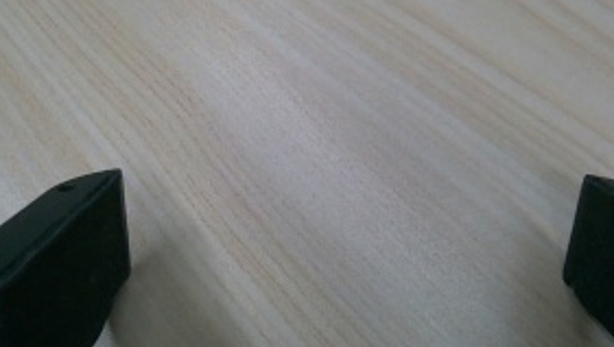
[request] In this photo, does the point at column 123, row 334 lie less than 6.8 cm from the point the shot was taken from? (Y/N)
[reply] N.
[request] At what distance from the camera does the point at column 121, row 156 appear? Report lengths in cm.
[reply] 11.0 cm.
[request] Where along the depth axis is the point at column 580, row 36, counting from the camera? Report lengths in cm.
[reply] 12.6 cm.
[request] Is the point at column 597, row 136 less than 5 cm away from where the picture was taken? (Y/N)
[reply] N.
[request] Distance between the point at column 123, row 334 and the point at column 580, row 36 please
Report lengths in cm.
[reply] 13.3 cm.
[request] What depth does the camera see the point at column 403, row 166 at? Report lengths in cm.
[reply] 10.9 cm.
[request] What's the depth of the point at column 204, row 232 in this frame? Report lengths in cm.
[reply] 10.2 cm.
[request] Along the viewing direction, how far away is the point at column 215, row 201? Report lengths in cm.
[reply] 10.5 cm.
